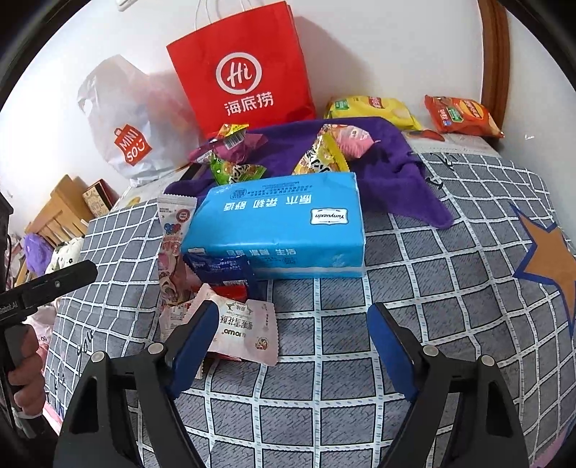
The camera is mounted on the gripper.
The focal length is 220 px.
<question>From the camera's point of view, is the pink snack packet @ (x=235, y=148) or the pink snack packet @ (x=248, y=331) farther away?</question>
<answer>the pink snack packet @ (x=235, y=148)</answer>
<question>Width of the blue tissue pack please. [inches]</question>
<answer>about 3.6 in</answer>
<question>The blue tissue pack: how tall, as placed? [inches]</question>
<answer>about 2.3 in</answer>
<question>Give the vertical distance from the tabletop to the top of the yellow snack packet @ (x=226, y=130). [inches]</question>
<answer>about 2.9 in</answer>
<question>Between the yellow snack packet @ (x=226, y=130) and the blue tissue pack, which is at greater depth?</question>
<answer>the yellow snack packet</answer>
